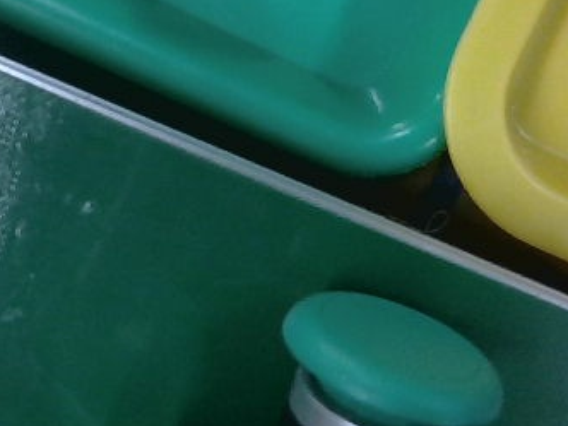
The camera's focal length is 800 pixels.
How far does the camera sit from pixel [254, 71], in mm? A rough figure will do.
about 200 mm
What's the z-distance of pixel [165, 401] from the camera, in mm? A rough figure will do.
about 156 mm
In this picture, how far from the camera is pixel [532, 343], in mm? A rough figure will do.
about 156 mm
Camera distance of pixel [53, 144], in mm? A rough figure will do.
about 147 mm
the depth at pixel [187, 207], in mm? A rough figure will do.
about 150 mm
What is the Euclidean distance between pixel [53, 144] and pixel [532, 343], in mm? A rough figure will do.
about 100 mm
What is the Euclidean distance between pixel [7, 201] and pixel [254, 71], in mm? A rough figure will do.
about 76 mm
